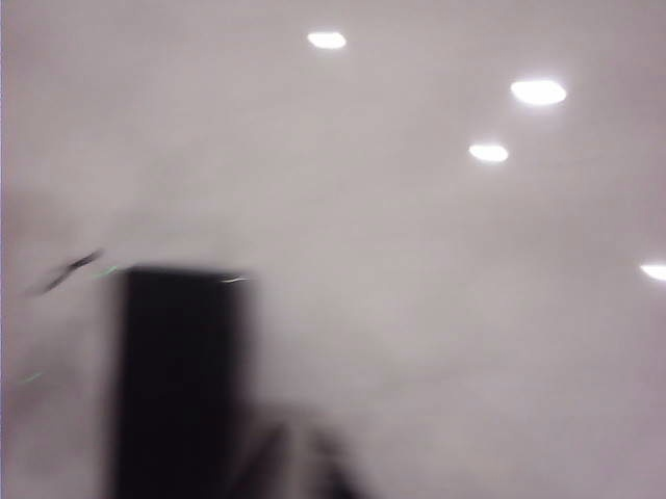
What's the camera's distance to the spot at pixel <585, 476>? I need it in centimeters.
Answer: 19.2 centimeters.
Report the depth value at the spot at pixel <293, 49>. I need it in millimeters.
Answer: 218 millimeters.
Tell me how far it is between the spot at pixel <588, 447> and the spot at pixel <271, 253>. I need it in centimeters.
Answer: 15.6 centimeters.
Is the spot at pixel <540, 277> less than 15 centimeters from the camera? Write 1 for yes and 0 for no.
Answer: 0
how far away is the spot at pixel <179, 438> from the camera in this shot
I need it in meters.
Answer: 0.219 meters.
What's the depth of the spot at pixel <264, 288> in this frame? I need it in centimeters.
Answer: 22.0 centimeters.
